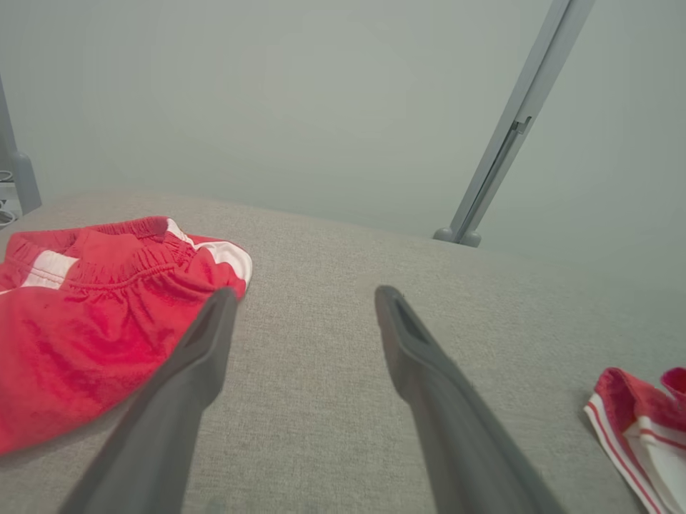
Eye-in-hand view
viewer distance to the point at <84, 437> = 169 mm
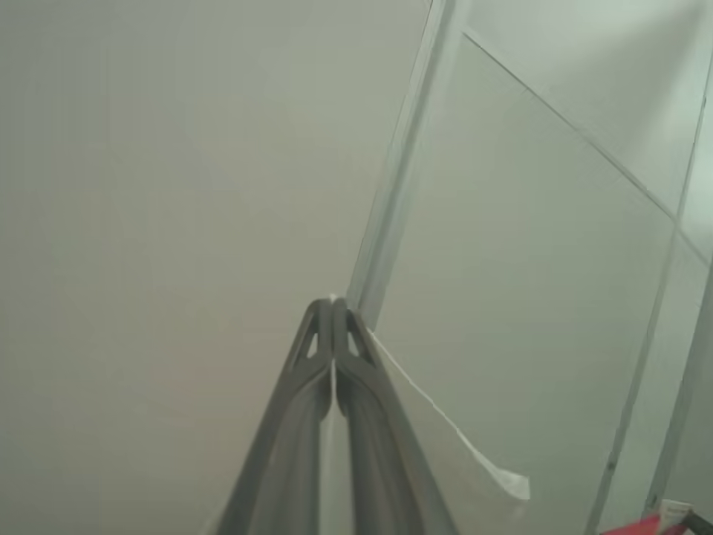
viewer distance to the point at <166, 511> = 451 mm
